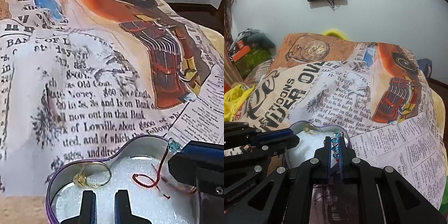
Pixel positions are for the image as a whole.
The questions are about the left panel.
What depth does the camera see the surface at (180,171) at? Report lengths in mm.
I'd estimate 136 millimeters.
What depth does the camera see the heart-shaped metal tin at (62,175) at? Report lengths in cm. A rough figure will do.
That's 15 centimeters.
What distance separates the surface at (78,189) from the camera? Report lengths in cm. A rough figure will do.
The camera is 15 centimeters from the surface at (78,189).
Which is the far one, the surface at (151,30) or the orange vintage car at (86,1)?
I think the orange vintage car at (86,1).
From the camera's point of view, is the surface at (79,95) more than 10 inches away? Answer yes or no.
no
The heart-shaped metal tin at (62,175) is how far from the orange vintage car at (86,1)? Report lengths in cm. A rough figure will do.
approx 42 centimeters
